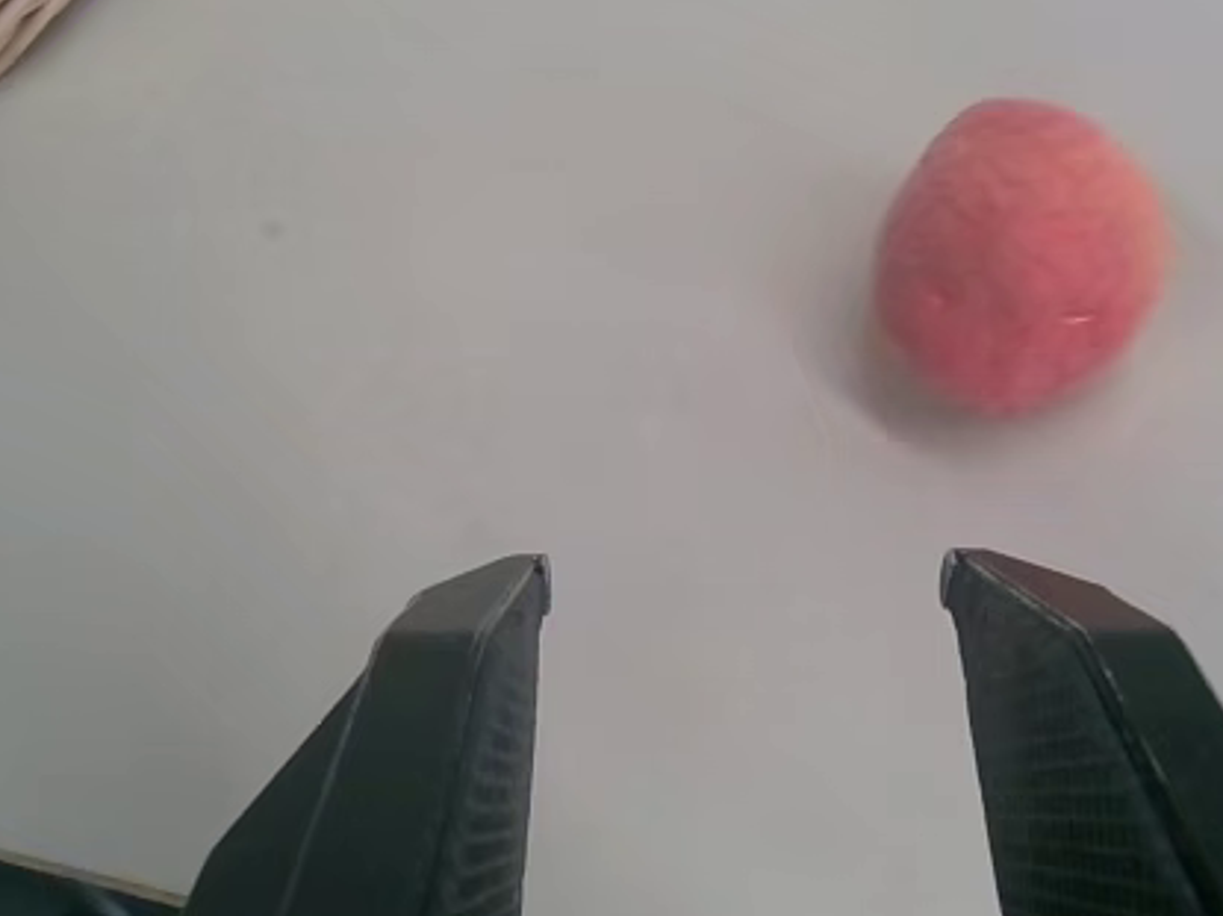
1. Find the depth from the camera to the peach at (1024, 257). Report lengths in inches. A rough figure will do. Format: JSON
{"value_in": 9}
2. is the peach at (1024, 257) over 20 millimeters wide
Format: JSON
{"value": true}
